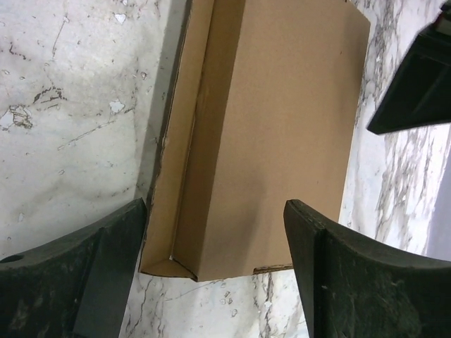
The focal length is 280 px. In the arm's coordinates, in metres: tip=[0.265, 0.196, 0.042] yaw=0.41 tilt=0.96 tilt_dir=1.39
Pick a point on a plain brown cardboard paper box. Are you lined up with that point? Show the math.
Plain brown cardboard paper box: at (258, 134)
Spot straight below the gripper: (214, 204)
Gap right in the picture: about 0.029 m
Gap up in the picture: about 0.036 m
Picture right, in the arm's axes = (cos(yaw), sin(yaw)) = (cos(0.41), sin(0.41)) = (0.917, 0.399)
Picture up, in the arm's axes = (-sin(yaw), cos(yaw)) = (-0.399, 0.917)
Move = gap right * picture right + gap up * picture up = 0.029 * (0.917, 0.399) + 0.036 * (-0.399, 0.917) = (0.012, 0.045) m
New position = tip + move = (0.265, 0.196) + (0.012, 0.045) = (0.277, 0.241) m
Distance to move = sqrt(0.012^2 + 0.045^2) = 0.047 m
Lined up (within 0.02 m)? 0.047 >= 0.02, so no
